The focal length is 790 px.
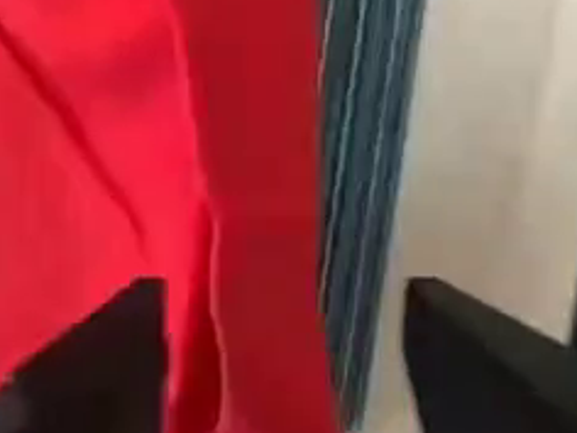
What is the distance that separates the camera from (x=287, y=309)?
0.558ft

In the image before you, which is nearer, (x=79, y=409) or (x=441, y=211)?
(x=79, y=409)

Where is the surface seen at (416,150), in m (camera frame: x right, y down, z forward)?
(0.027, -0.015, 0.176)

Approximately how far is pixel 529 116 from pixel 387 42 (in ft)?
0.115

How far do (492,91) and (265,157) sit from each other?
0.052 m

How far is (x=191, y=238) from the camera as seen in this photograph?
166 millimetres

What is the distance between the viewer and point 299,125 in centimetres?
16.9

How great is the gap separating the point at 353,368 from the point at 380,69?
0.216 feet

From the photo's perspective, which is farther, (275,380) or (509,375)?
(275,380)

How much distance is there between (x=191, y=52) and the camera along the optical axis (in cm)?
16.0

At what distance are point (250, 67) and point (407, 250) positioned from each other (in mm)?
53

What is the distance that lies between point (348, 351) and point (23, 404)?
11.8cm

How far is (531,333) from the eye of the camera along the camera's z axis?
9.0 cm

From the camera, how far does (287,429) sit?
174 mm

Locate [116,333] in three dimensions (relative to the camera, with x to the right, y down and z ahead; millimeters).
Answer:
(-19, 13, 85)

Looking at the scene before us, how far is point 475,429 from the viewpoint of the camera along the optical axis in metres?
0.087

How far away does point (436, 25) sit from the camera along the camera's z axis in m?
0.173

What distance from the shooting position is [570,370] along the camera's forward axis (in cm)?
8.1

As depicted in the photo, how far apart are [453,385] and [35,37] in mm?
114

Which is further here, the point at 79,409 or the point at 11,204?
the point at 11,204

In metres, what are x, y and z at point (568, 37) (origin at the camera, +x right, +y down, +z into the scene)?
(0.061, -0.039, 0.177)
